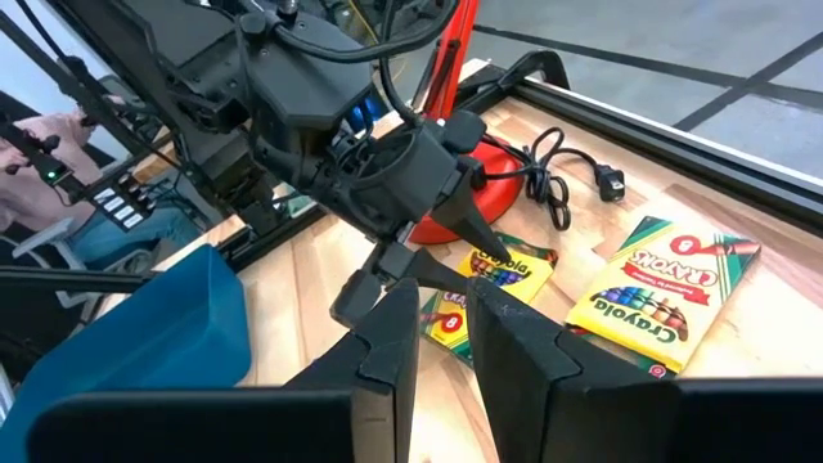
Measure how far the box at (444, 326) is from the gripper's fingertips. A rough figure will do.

0.22 m

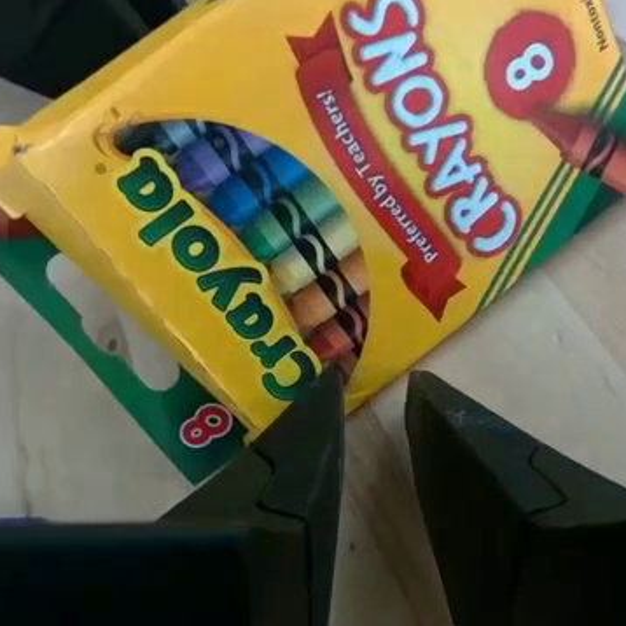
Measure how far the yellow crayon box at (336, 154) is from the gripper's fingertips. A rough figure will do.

0.05 m

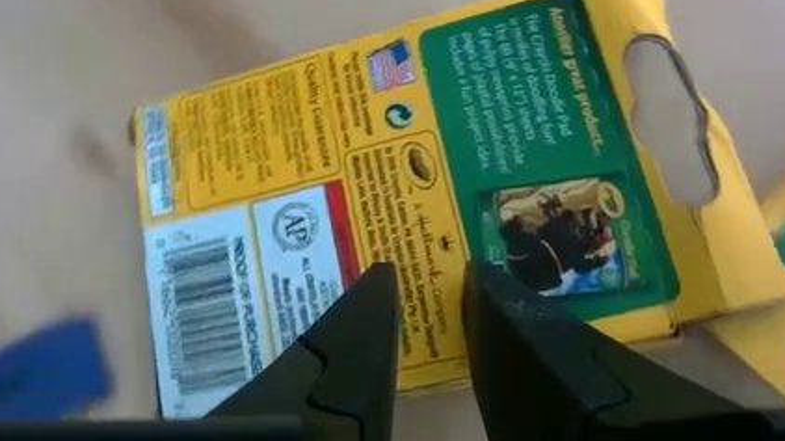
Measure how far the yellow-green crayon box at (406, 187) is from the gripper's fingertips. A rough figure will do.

0.02 m

